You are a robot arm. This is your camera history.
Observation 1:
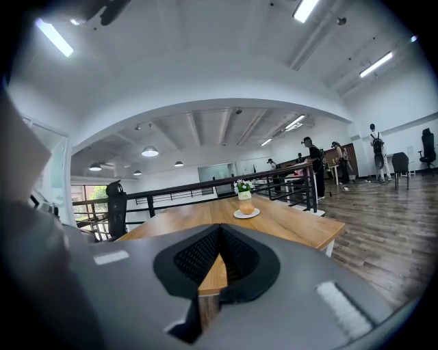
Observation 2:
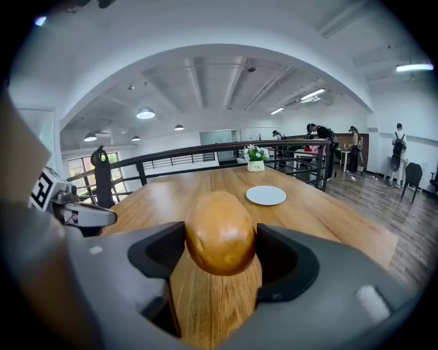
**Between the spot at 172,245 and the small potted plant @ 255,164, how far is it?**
Close to 0.712 m.

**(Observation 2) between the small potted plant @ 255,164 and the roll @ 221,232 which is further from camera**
The small potted plant sits farther back.

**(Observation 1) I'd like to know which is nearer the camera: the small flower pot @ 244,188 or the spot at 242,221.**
the spot at 242,221

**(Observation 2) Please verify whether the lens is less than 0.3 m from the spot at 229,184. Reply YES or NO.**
NO.

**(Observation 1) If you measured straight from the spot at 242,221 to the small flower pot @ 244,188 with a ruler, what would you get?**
Approximately 0.459 m.

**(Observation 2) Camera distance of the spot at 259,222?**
0.257 m, roughly.

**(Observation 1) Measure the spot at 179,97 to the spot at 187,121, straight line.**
~3.278 m

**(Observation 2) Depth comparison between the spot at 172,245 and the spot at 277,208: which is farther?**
The spot at 277,208 sits farther back.

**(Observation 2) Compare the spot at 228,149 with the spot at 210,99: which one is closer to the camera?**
It looks like the spot at 228,149 is nearer.

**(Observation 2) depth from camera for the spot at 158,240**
The spot at 158,240 sits about 0.051 m away.

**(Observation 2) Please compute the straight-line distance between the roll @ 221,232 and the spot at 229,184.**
Straight line: 0.489 m.

